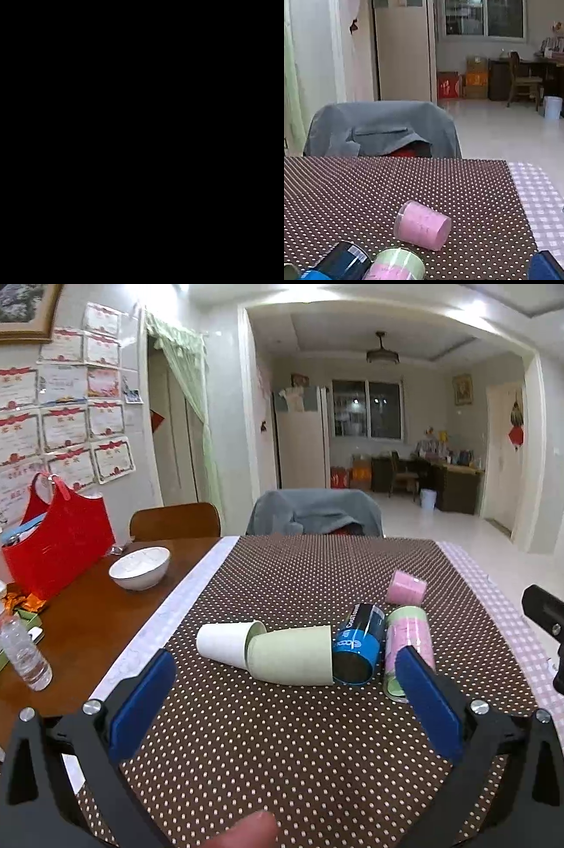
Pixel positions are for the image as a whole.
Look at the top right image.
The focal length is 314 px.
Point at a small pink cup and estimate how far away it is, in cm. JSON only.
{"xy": [422, 225], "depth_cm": 44.2}
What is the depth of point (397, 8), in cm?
346.4
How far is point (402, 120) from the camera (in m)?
1.015
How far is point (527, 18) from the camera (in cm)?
426.6
